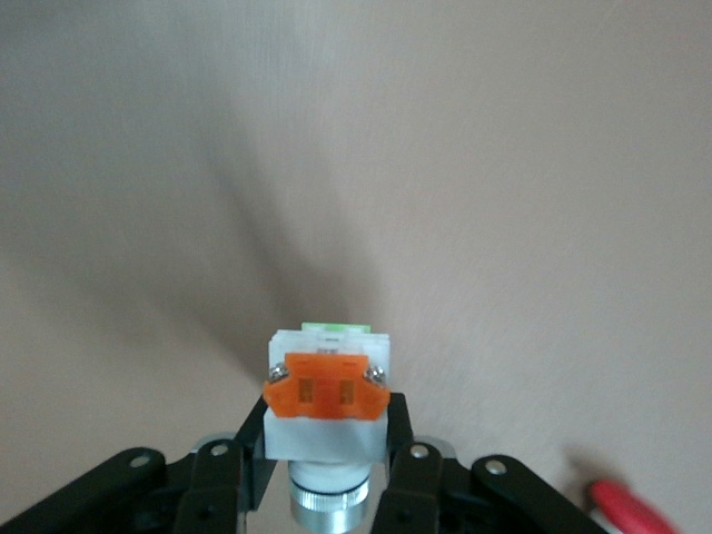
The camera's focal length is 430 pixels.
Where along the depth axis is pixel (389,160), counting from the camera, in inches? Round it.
7 inches from the camera.
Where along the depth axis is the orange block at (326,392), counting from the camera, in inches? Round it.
5 inches from the camera.
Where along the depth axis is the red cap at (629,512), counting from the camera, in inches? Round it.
7 inches from the camera.
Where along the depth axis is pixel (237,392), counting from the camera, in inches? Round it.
7 inches from the camera.
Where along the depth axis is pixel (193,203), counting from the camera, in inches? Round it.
7 inches from the camera.
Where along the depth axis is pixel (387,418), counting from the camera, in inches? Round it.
5 inches from the camera.
